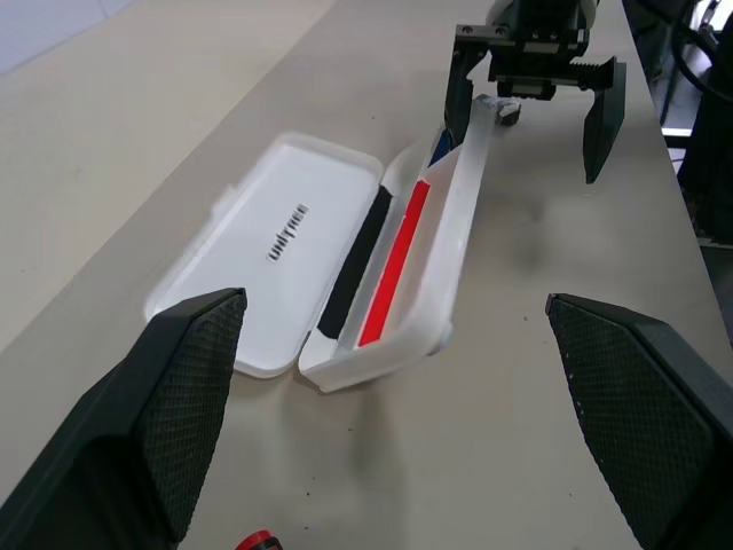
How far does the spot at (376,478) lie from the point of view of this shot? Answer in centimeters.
19.2 cm

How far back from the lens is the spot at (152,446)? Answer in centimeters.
6.0 cm

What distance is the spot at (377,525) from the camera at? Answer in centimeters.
17.9 cm

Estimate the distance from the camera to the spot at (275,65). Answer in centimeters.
46.9 cm

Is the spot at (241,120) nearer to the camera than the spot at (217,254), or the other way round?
The spot at (217,254)

